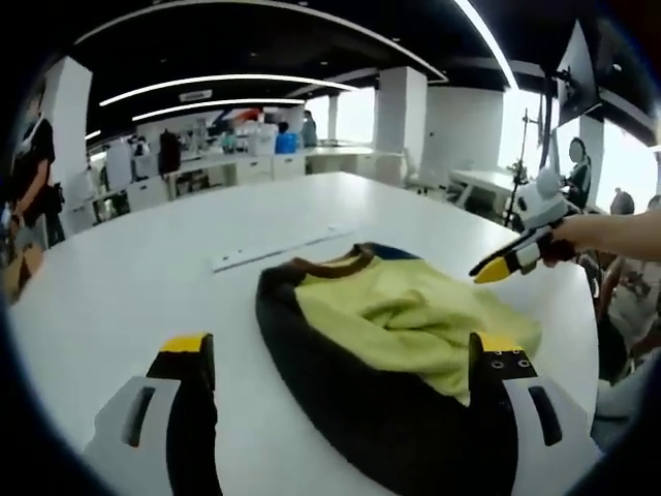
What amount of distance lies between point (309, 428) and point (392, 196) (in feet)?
2.35

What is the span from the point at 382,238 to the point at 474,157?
4692 mm

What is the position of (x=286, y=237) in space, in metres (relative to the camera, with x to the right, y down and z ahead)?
(-0.106, -0.013, 0.428)

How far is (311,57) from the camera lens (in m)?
3.19

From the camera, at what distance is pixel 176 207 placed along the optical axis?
597mm

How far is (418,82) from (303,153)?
328.4 centimetres

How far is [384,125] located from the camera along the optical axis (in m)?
3.99

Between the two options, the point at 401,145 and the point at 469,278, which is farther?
the point at 401,145

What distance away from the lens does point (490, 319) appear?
20.9 cm

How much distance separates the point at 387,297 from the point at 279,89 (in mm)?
7012

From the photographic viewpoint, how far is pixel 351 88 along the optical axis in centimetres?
491.5

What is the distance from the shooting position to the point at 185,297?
0.815ft

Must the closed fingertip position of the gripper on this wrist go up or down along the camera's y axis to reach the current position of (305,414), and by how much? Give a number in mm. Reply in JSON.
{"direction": "down", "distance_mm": 91}

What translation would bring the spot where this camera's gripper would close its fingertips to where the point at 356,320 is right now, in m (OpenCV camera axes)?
(0.020, 0.028, 0.088)

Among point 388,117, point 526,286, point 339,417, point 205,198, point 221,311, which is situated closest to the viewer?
point 339,417

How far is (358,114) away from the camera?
5.04 meters

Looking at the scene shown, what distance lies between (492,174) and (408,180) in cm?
138.5

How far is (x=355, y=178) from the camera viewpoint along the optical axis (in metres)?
1.00

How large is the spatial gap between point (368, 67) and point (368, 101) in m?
1.11

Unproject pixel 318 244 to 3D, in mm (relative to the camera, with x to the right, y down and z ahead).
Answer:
(-40, 1, 408)

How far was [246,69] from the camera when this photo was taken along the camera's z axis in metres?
3.30

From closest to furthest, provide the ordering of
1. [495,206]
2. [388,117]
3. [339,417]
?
[339,417] < [495,206] < [388,117]

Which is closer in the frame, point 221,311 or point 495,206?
point 221,311

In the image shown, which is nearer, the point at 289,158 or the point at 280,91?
the point at 289,158

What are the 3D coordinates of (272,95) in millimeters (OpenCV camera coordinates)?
(-2079, -4539, 5391)

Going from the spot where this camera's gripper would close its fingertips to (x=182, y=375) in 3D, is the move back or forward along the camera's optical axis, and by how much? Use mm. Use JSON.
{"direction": "back", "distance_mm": 66}

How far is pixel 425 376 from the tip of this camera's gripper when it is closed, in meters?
0.11
